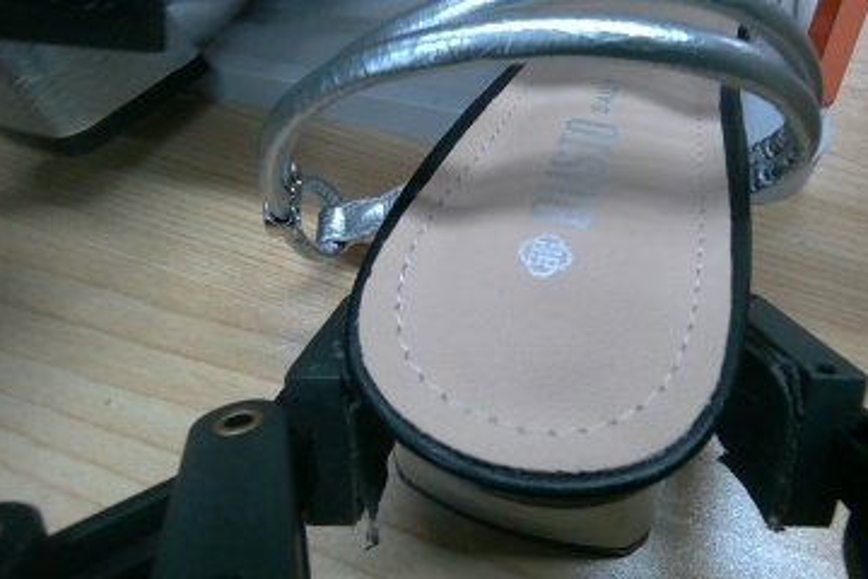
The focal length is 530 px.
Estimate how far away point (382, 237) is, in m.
0.07
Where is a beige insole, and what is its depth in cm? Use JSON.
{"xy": [543, 317], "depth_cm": 5.9}
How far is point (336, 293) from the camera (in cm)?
13.1
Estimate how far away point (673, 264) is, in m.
0.06
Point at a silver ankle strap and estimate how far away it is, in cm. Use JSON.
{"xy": [456, 32], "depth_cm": 5.5}
